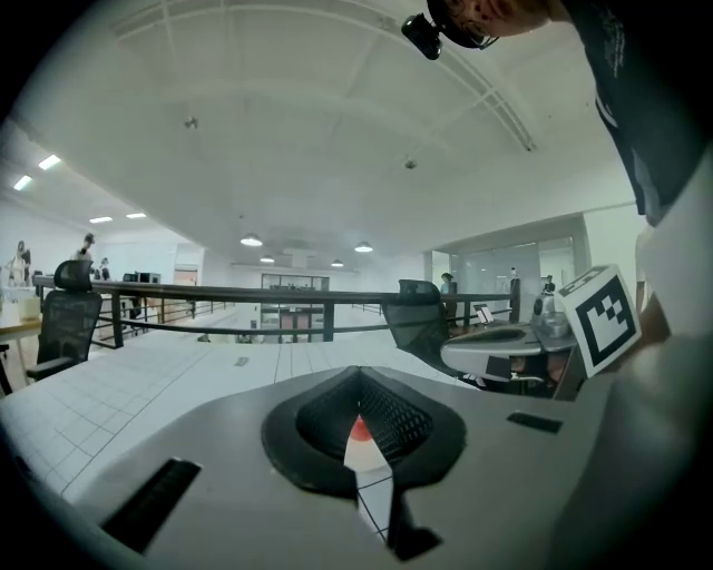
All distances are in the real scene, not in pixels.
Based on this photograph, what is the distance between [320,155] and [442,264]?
4481 mm

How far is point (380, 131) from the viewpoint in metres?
2.20

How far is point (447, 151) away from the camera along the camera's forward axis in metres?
2.45

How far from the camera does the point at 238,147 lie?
6.969 ft

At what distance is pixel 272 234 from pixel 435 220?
5083 millimetres

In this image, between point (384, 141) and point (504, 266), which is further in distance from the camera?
point (504, 266)

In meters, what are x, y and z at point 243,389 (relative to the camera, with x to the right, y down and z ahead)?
(-0.303, 0.282, 0.353)

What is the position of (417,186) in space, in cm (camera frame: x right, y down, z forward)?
(142.9, -232.4, 356.4)

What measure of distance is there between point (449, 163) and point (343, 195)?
2.53 m

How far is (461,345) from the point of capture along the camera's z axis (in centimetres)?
14.6

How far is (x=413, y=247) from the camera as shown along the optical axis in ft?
15.15

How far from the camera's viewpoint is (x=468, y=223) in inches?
123.27

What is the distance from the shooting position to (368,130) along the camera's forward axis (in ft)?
7.19

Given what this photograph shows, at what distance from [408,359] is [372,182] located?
3.88m

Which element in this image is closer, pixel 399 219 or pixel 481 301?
pixel 481 301

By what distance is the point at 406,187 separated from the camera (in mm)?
3627

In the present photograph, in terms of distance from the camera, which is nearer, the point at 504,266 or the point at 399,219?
the point at 504,266

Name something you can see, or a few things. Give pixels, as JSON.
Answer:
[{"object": "apple", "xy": [359, 429]}]
